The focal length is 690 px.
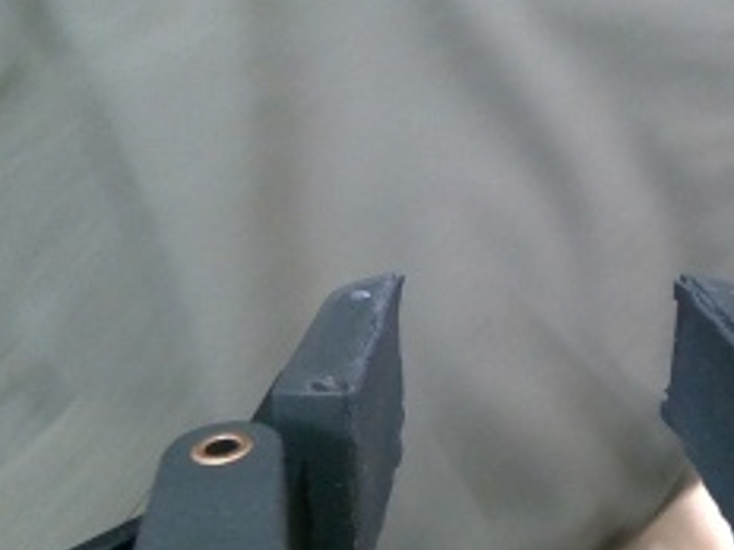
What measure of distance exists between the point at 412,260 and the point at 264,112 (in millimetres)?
79

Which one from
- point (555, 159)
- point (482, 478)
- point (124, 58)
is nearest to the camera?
point (482, 478)

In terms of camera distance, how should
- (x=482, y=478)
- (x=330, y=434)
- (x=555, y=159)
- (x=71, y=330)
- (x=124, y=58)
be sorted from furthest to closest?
1. (x=124, y=58)
2. (x=71, y=330)
3. (x=555, y=159)
4. (x=482, y=478)
5. (x=330, y=434)

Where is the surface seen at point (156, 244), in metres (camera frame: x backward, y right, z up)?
(-0.211, -0.059, 0.009)

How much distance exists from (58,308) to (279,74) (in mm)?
98

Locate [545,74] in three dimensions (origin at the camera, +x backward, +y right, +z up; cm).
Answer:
(-19.4, 5.2, 5.8)

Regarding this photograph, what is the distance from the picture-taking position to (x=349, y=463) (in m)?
0.07

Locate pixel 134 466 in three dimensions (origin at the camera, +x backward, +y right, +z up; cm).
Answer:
(-17.8, -5.5, -4.7)

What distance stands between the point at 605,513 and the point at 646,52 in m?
0.13

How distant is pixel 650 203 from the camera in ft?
0.54

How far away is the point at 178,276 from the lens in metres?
0.20

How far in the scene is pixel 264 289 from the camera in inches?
7.54

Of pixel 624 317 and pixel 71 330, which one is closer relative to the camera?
pixel 624 317

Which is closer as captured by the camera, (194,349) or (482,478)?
(482,478)

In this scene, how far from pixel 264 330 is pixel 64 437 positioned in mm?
57

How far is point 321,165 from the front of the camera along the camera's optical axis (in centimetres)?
20.7

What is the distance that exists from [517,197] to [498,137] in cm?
2.2

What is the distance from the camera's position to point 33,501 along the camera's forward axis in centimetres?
18.2

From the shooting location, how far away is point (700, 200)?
16.2 centimetres

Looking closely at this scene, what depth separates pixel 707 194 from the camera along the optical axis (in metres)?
0.16

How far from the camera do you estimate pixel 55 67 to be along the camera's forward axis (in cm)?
27.8

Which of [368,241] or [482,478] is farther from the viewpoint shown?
[368,241]

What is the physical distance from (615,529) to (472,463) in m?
0.03
